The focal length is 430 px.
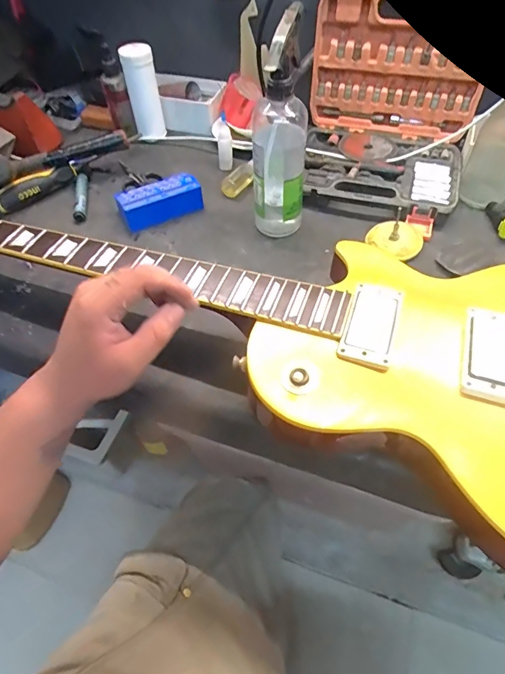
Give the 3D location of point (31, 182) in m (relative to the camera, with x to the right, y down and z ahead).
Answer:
(-0.325, -0.227, 0.628)

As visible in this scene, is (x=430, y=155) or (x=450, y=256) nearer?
(x=450, y=256)

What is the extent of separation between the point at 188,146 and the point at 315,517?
33.04 inches

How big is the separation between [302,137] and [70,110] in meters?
0.517

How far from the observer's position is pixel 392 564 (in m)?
0.984

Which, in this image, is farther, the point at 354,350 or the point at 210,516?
the point at 210,516

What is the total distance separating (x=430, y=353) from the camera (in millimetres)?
370

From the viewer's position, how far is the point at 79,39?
2.640ft

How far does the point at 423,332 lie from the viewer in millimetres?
383

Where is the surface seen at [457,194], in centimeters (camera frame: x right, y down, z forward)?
(28.5, -19.9, 59.4)

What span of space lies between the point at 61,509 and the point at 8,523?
2.834 ft

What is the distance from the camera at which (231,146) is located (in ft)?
2.266

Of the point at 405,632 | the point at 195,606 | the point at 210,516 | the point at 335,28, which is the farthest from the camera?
the point at 405,632

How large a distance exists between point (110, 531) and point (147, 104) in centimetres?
98.6

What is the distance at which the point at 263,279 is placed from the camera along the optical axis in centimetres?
42.8

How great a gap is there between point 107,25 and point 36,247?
0.524 metres

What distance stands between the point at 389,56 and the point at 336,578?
102.7 cm

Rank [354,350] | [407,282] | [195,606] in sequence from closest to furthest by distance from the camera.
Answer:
1. [354,350]
2. [407,282]
3. [195,606]

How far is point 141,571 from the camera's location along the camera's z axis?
1.682 ft

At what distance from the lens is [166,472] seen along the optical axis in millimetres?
1123

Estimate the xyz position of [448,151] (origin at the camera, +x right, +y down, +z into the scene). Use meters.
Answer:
(0.306, -0.290, 0.666)

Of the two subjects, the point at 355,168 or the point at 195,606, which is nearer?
the point at 195,606

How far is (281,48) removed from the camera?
0.427 m
